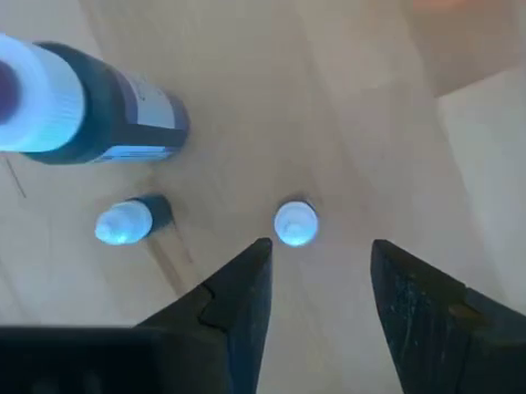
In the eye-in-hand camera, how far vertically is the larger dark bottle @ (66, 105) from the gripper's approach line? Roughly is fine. Up by 5 cm.
